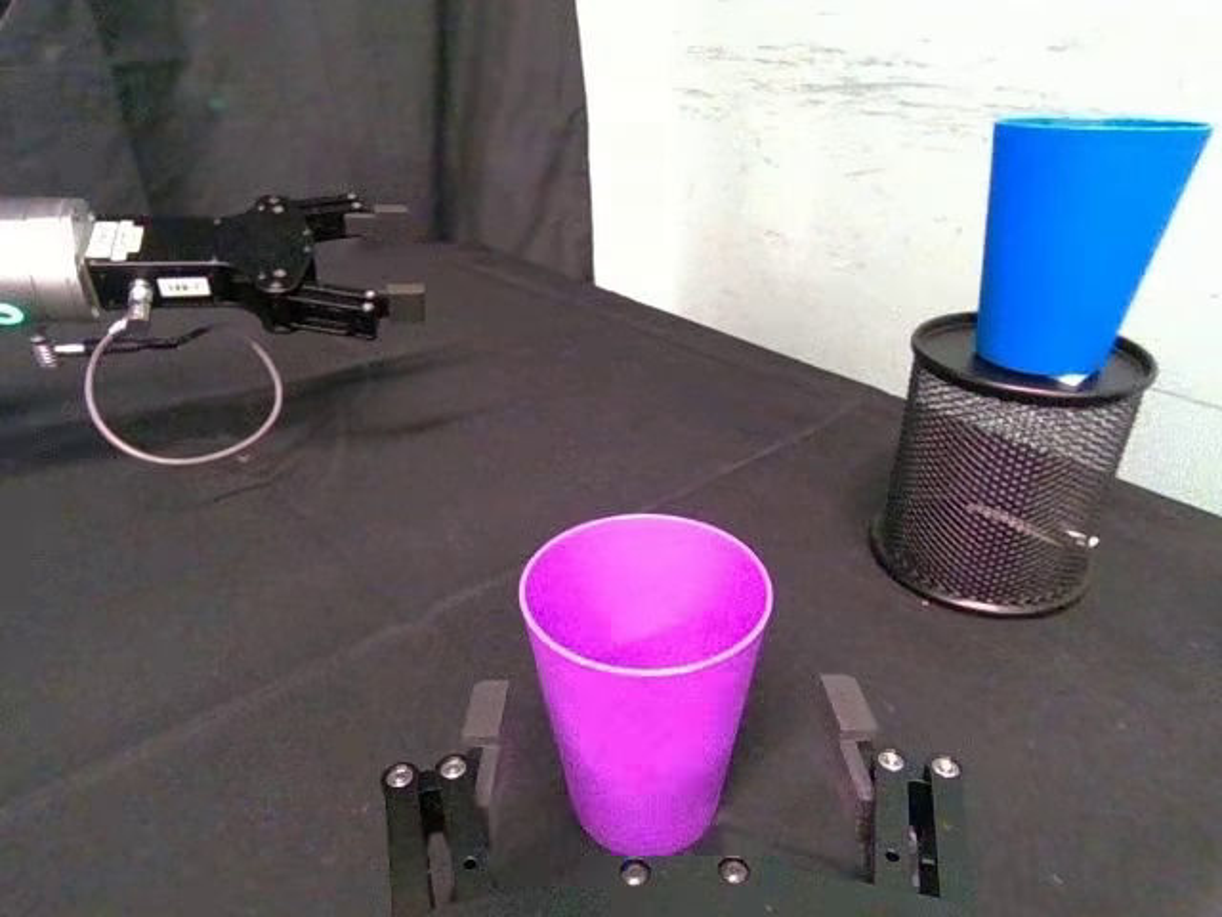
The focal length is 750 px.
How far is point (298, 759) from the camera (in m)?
0.243
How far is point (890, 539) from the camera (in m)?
0.325
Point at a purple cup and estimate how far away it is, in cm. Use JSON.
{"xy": [648, 677], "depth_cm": 16.1}
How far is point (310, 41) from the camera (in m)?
0.734
